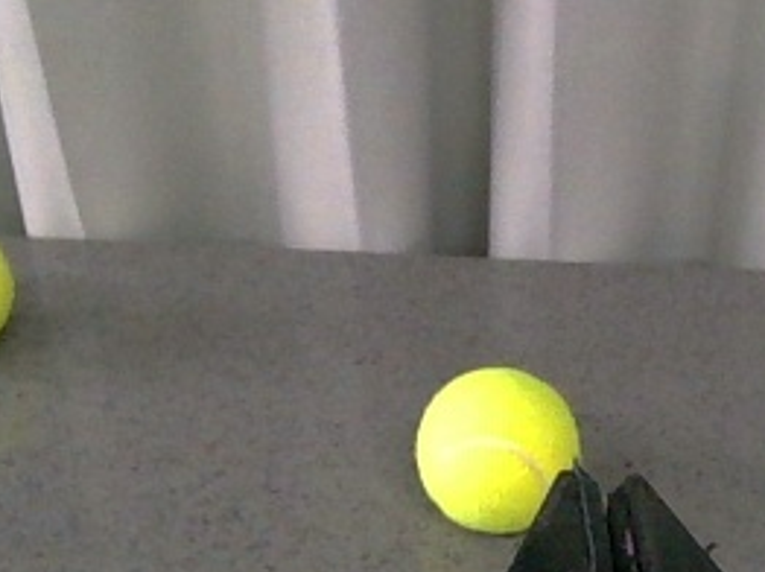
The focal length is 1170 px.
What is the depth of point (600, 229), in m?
0.69
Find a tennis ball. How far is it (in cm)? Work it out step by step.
Position in the image: (494, 442)
Opposite edges: (444, 509), (541, 382)
Size in the image = √((541 - 444)² + (509 - 382)²) = 160 px
Physical size ≈ 6.5 cm
Depth = focal length · physical size / size in the image = 1170 · 6.5 / 160 = 47.5 cm
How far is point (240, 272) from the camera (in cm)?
68.2
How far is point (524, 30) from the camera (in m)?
0.62
